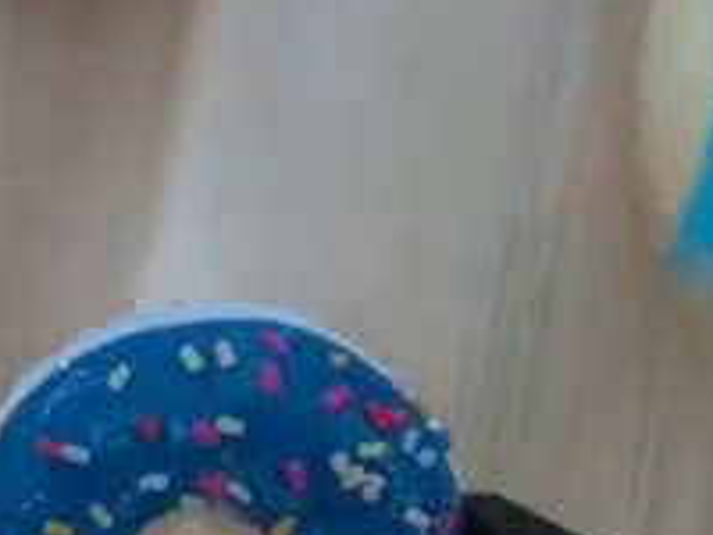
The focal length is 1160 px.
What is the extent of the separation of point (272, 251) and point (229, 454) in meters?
0.06

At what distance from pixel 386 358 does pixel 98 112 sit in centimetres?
5.0

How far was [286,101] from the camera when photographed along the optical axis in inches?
6.05

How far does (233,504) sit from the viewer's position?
0.09m

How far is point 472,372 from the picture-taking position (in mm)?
151

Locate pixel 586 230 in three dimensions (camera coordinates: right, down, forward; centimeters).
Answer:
(2.7, -0.4, 15.3)

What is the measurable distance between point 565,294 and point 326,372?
2.62 inches

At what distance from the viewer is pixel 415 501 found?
93mm

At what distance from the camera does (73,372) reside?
0.294ft

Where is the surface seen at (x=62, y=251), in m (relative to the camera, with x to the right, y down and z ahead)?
(-0.040, -0.002, 0.153)

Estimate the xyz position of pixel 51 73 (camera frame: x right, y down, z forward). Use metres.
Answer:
(-0.041, -0.027, 0.154)

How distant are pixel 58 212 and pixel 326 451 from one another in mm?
75

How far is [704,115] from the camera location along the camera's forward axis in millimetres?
132

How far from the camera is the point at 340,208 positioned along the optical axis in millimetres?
153

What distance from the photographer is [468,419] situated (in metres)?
0.15

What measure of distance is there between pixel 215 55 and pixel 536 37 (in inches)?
1.59

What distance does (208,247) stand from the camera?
15.2 cm
